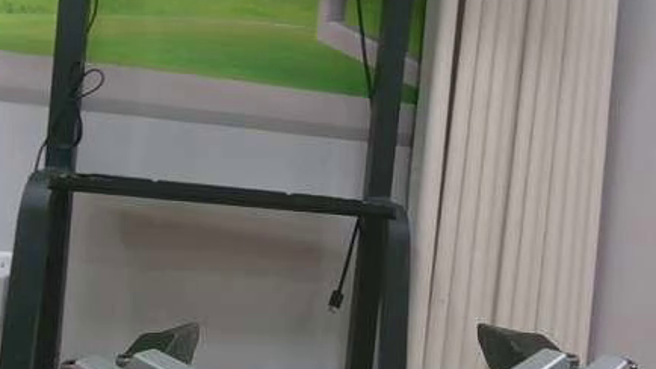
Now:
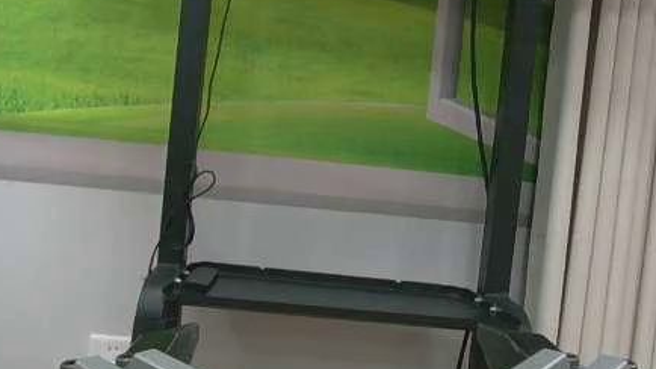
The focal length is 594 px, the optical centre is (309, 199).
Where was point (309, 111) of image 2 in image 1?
[200, 27]
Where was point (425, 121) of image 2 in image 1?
[314, 42]
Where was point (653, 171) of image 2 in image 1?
[518, 88]
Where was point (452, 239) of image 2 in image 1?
[339, 156]
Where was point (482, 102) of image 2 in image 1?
[367, 25]
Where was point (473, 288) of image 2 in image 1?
[360, 204]
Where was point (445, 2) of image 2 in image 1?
out of view
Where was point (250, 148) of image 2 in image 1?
[140, 63]
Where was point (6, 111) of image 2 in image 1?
out of view
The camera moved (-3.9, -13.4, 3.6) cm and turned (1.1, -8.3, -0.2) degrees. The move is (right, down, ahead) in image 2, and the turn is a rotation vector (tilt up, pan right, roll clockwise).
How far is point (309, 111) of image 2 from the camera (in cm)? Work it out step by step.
Match in image 1: (200, 27)
Lens distortion: small
With the camera's turn undone = (200, 27) rotated by (-1.1, 8.3, 0.2) degrees = (288, 42)
Parallax in y = 42 - 111 = -69 px
Pixels from centre = 42 - 199 = -157 px
Depth = (focal length · move down - pixels from centre · move ahead) / parallax = (594 · (-13.4) - (-157) · 3.6) / (-69) = (-7959.6 - (-565.2)) / (-69) = -7394.4 / (-69) = 107.2 cm
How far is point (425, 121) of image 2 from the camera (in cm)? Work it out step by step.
Match in image 1: (314, 42)
Lens distortion: small
With the camera's turn undone = (314, 42) rotated by (-1.1, 8.3, 0.2) degrees = (401, 53)
Parallax in y = 53 - 121 = -68 px
Pixels from centre = 53 - 199 = -146 px
Depth = (focal length · move down - pixels from centre · move ahead) / parallax = (594 · (-13.4) - (-146) · 3.6) / (-68) = (-7959.6 - (-525.6)) / (-68) = -7434 / (-68) = 109.3 cm
